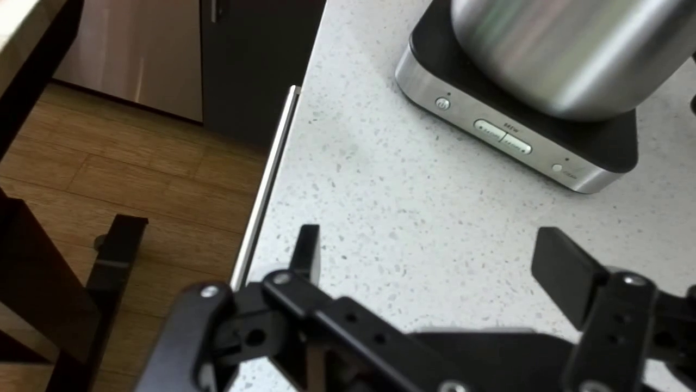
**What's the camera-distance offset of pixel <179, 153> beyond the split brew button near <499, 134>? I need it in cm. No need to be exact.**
94

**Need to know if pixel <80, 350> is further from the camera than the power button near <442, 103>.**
Yes.

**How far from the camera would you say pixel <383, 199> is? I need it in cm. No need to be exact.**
23

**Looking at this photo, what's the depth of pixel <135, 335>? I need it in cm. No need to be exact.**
92

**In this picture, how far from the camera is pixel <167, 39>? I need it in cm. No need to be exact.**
96

